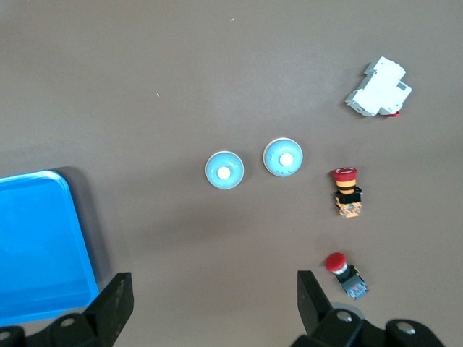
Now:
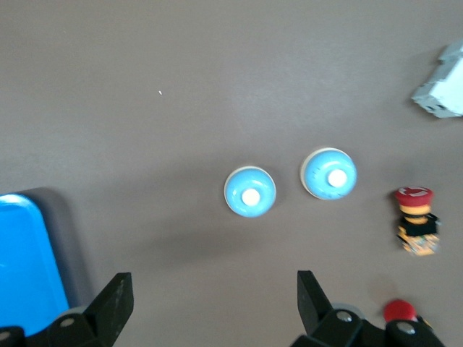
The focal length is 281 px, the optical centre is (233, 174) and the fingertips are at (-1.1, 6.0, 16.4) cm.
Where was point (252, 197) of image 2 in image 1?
[224, 173]
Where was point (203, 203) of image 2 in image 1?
[190, 178]
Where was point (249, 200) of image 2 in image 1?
[222, 175]
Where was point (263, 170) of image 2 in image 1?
[235, 154]
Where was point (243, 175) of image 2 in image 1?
[219, 157]
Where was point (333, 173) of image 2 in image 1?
[283, 155]
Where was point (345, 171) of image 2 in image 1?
[292, 154]
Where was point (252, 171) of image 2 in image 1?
[226, 154]
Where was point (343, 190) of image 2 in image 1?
[292, 169]
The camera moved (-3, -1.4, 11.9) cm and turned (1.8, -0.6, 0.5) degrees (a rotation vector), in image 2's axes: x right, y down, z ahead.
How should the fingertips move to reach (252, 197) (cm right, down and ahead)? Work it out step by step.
Match in image 1: (224, 173)
Lens distortion: small
Without the rotation = (224, 173) rotated by (-1.8, 0.6, -0.5) degrees = (227, 182)
Disparity in x = 227 − 252 = -25 px
Pixels from centre = 227 − 233 = -6 px
Depth = (focal length × move right − pixels from centre × move ahead) ÷ disparity = (281 × (-3) − (-6) × 11.9) ÷ (-25) = (-843 − (-71.4)) ÷ (-25) = -771.6 ÷ (-25) = 30.9 cm
Right of the camera = (x − centre x) × depth ÷ focal length = (252 − 233) × 30.9 ÷ 281 = 2.1 cm
Down from the camera = (y − centre y) × depth ÷ focal length = (197 − 174) × 30.9 ÷ 281 = 2.5 cm
Offset = (right, down, depth) − fingertips = (2.1, 2.5, 30.9) − (-1.1, 6.0, 16.4) = (3.2, -3.5, 14.5) cm
Between the fingers? no
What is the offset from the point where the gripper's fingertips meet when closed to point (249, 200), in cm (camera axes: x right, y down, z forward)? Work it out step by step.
Match in image 1: (222, 175)
Lens distortion: small
Without the rotation = (222, 175) rotated by (-1.8, 0.6, -0.5) degrees = (225, 184)
Disparity in x = 225 − 249 = -24 px
Pixels from centre = 225 − 233 = -8 px
Depth = (focal length × move right − pixels from centre × move ahead) ÷ disparity = (281 × (-3) − (-8) × 11.9) ÷ (-24) = (-843 − (-95.2)) ÷ (-24) = -747.8 ÷ (-24) = 31.2 cm
Right of the camera = (x − centre x) × depth ÷ focal length = (249 − 233) × 31.2 ÷ 281 = 1.8 cm
Down from the camera = (y − centre y) × depth ÷ focal length = (200 − 174) × 31.2 ÷ 281 = 2.9 cm
Offset = (right, down, depth) − fingertips = (1.8, 2.9, 31.2) − (-1.1, 6.0, 16.4) = (2.9, -3.1, 14.8) cm
Between the fingers? no
